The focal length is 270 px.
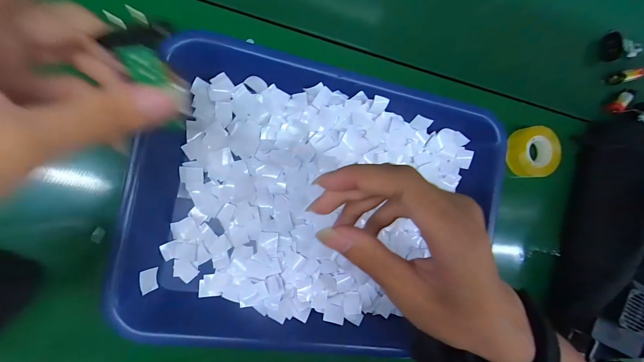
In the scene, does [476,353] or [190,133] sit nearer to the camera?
[476,353]

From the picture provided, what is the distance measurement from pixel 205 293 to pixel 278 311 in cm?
6.8

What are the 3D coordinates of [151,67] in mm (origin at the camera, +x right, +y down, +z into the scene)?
(-79, -53, 126)

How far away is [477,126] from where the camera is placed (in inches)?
11.15

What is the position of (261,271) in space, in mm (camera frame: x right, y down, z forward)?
(-57, 84, 253)

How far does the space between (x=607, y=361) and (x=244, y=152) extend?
0.503 m

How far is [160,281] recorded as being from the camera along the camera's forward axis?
238 millimetres

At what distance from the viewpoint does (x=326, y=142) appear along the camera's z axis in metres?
0.252

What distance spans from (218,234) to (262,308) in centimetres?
7.8

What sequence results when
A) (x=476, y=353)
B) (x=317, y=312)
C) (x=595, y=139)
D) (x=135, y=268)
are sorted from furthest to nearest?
(x=595, y=139) → (x=317, y=312) → (x=135, y=268) → (x=476, y=353)

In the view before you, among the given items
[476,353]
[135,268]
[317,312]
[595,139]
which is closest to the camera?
[476,353]

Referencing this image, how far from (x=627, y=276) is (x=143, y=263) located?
47.3cm

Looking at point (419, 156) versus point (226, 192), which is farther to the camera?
point (419, 156)

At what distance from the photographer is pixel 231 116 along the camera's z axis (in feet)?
0.833

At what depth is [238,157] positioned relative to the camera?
0.254m

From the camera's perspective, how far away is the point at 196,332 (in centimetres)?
23.3

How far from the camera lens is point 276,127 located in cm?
25.3

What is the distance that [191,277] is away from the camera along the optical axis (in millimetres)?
246

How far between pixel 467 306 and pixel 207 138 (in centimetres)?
23.3

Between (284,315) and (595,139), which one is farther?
(595,139)

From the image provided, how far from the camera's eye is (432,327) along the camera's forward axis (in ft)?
0.497

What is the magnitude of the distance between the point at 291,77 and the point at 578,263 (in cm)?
37.6

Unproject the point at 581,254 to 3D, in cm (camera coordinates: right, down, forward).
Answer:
(29.4, 8.4, 30.7)
